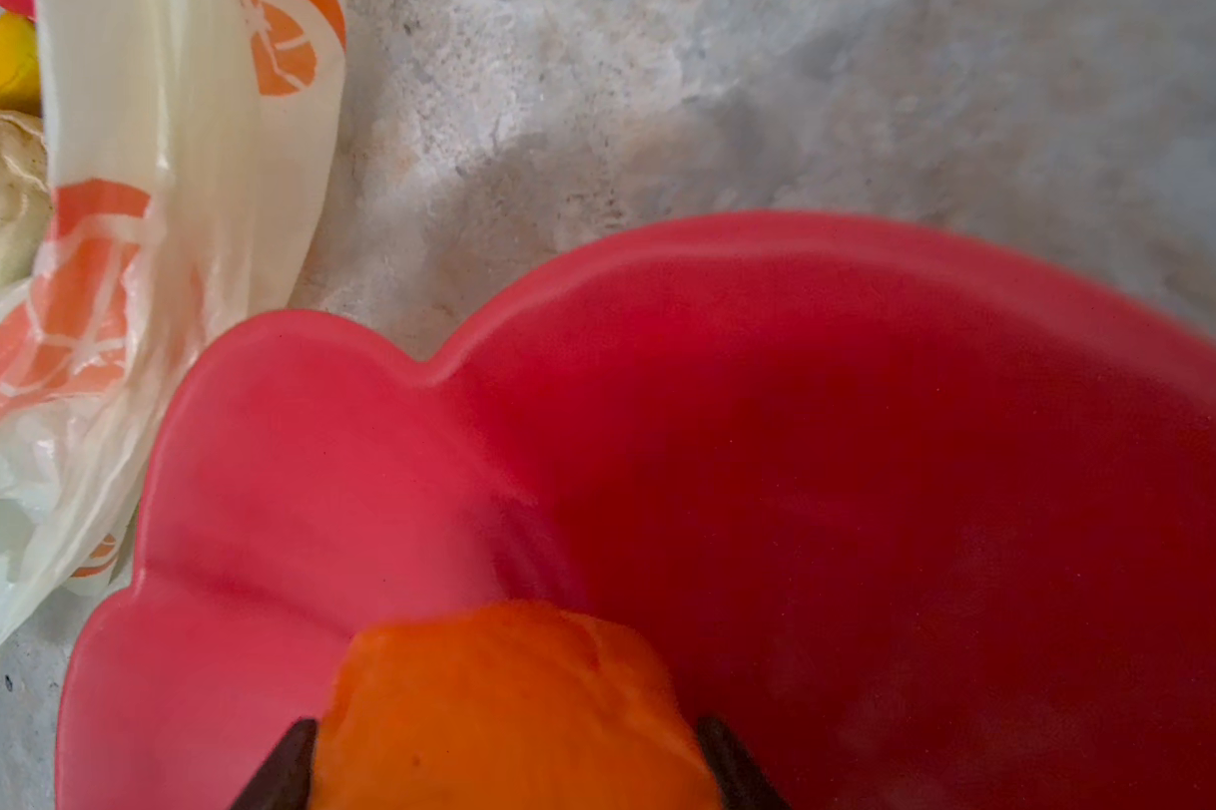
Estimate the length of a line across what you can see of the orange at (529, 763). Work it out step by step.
True span ≈ 4.4 cm
Endpoints: (313, 763), (704, 763)
Span in the image = 704 − 313 = 391 px
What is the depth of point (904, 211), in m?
0.094
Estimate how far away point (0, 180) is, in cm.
23.3
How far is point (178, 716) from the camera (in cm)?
14.2
